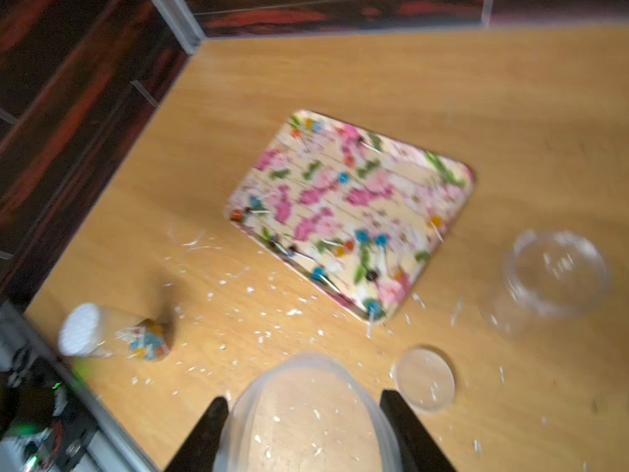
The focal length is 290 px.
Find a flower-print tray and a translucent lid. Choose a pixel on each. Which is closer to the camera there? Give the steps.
Flower-print tray: at (345, 200), depth ≈ 39.4 cm
Translucent lid: at (308, 443), depth ≈ 8.8 cm
Compare the depths: 8.8 < 39.4
Closer to the camera: translucent lid
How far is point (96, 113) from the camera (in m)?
0.65
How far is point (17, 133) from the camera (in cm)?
55.0
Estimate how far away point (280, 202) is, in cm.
43.5
